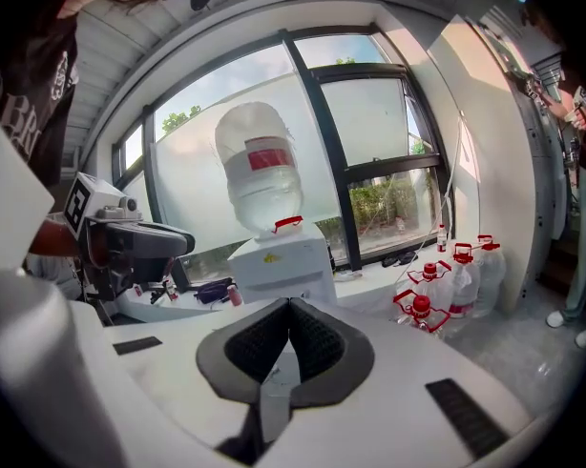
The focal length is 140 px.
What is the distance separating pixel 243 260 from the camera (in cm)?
41.8

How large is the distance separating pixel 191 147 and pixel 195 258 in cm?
106.5

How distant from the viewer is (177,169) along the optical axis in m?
1.063

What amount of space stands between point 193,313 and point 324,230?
1.245 metres

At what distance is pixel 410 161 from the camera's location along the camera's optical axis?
82.7cm

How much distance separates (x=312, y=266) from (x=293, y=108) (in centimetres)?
115.2

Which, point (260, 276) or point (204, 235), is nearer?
point (260, 276)

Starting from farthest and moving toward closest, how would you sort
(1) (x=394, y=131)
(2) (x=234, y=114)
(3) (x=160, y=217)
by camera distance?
1. (3) (x=160, y=217)
2. (1) (x=394, y=131)
3. (2) (x=234, y=114)

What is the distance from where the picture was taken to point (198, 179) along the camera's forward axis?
1067mm

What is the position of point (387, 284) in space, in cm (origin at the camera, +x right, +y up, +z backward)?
(54.9, -29.8, -74.3)

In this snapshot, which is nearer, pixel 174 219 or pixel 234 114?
pixel 234 114

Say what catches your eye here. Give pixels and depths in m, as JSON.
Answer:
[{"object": "dispenser", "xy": [280, 266], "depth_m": 0.415}]

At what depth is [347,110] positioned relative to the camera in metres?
0.869

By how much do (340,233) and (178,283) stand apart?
164.4 cm

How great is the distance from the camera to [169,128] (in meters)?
0.979

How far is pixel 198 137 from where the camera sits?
0.986m

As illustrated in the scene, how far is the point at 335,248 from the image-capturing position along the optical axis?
1.072 m

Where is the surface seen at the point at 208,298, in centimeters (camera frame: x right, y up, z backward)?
(-68.6, -53.7, -102.7)
